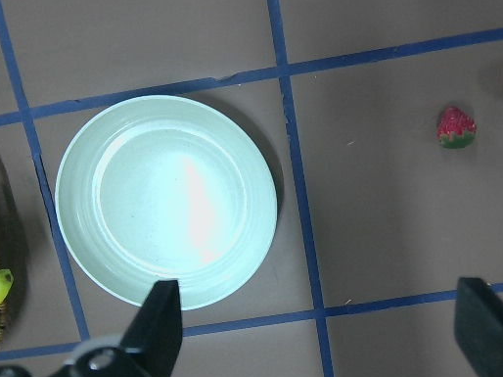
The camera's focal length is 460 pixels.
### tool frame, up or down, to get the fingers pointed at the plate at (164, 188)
Down

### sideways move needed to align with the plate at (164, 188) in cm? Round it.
Left by 13 cm

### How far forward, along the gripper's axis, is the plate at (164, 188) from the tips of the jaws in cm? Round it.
26 cm

